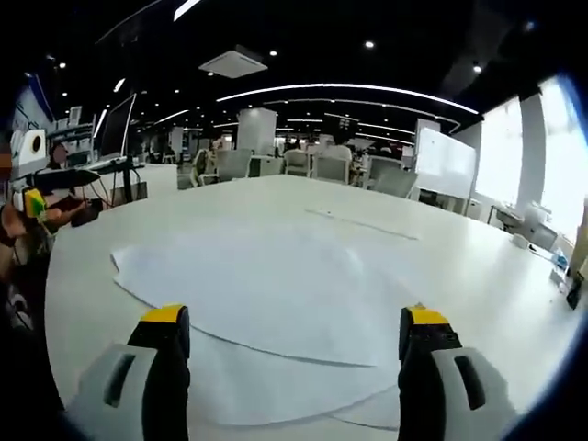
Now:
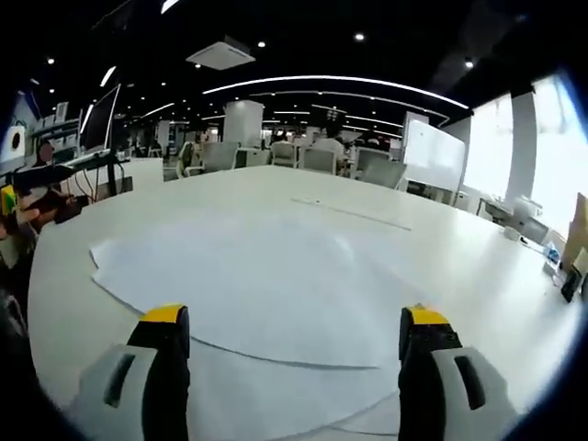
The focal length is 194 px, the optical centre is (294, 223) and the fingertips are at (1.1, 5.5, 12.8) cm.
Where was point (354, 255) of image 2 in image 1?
[362, 265]
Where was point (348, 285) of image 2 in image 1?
[355, 292]
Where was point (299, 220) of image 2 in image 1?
[310, 229]
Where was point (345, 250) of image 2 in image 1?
[354, 260]
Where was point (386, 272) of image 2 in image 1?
[393, 282]
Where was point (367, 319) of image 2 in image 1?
[369, 322]
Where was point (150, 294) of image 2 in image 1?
[169, 296]
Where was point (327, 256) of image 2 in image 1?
[336, 265]
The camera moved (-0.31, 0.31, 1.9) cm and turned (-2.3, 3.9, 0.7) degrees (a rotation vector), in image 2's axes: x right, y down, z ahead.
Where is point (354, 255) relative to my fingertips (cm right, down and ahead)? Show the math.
Match in image 1: (362, 265)
Lens distortion: small
With the camera's turn undone = (362, 265) rotated by (2.3, -3.9, -0.7) degrees = (347, 255)
Disparity in x = 347 - 354 = -7 px, too small to triangulate
Depth by eye ~ 25.0 cm
Right of the camera ~ 8.1 cm
Down from the camera ~ 4.4 cm
Offset = (right, down, depth) - fingertips = (8.1, 4.4, 25.0) - (1.1, 5.5, 12.8) = (7.0, -1.1, 12.2) cm
Between the fingers? no
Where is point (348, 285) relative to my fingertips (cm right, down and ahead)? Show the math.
Match in image 1: (355, 292)
Lens distortion: small
With the camera's turn undone = (355, 292) rotated by (2.3, -3.9, -0.7) degrees = (341, 282)
Disparity in x = 341 - 348 = -7 px, too small to triangulate
Depth by eye ~ 19.1 cm
Right of the camera ~ 5.7 cm
Down from the camera ~ 6.6 cm
Offset = (right, down, depth) - fingertips = (5.7, 6.6, 19.1) - (1.1, 5.5, 12.8) = (4.6, 1.1, 6.3) cm
Between the fingers? no
